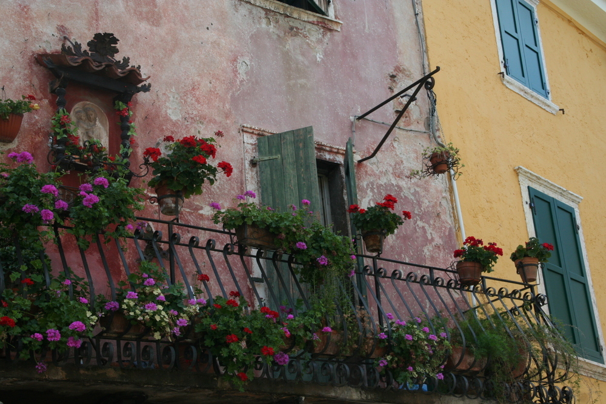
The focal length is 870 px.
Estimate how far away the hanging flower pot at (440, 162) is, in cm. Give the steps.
Edges: (440, 151), (440, 173)
Real span: about 21.5 cm
Span in pixels = 173 - 151 = 22 px
Depth = focal length * real span / span in pixels = 870 * 21.5 / 22 = 850.2 cm
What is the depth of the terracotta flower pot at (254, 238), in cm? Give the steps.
Edges: (235, 233), (275, 239)
Real span: about 29.8 cm
Span in pixels = sqrt((275 - 235)^2 + (239 - 233)^2) = 40 px
Depth = focal length * real span / span in pixels = 870 * 29.8 / 40 = 648.1 cm
